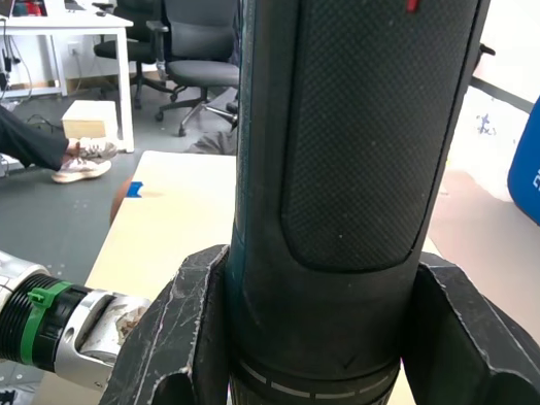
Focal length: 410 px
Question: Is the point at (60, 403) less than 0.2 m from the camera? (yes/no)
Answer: no

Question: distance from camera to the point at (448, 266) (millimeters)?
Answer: 73

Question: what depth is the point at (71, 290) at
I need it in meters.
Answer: 0.262

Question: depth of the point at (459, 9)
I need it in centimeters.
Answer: 5.2

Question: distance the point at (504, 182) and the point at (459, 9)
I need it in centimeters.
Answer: 75.3

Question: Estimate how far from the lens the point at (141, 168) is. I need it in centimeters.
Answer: 60.3

